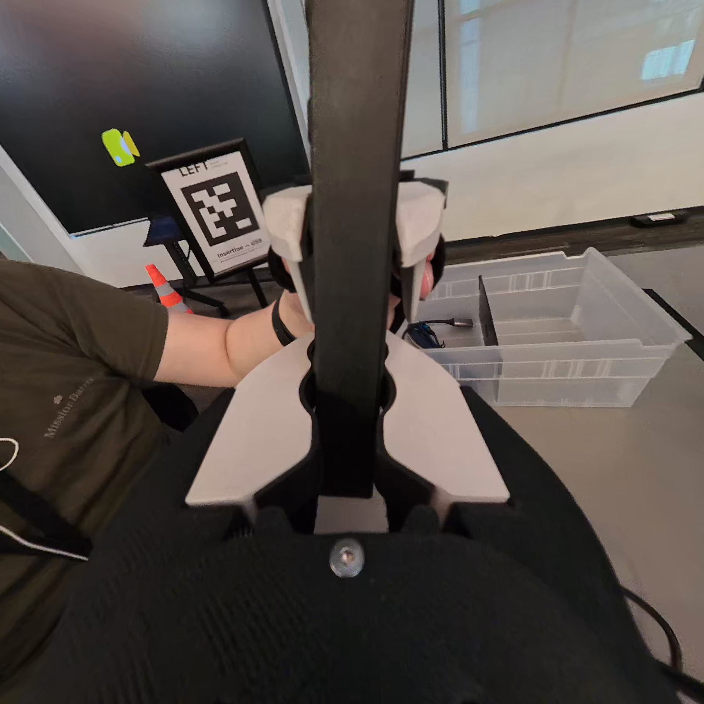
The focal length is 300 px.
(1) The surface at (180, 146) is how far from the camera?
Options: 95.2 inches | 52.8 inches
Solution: 52.8 inches
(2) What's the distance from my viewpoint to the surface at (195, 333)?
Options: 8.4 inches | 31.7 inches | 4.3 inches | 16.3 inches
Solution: 16.3 inches
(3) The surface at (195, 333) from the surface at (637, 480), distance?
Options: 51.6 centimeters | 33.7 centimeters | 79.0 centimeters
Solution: 51.6 centimeters
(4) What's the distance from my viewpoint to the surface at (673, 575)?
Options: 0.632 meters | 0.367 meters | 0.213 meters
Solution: 0.213 meters
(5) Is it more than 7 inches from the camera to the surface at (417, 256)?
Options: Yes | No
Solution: No
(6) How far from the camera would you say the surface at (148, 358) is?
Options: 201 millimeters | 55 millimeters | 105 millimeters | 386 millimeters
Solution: 386 millimeters
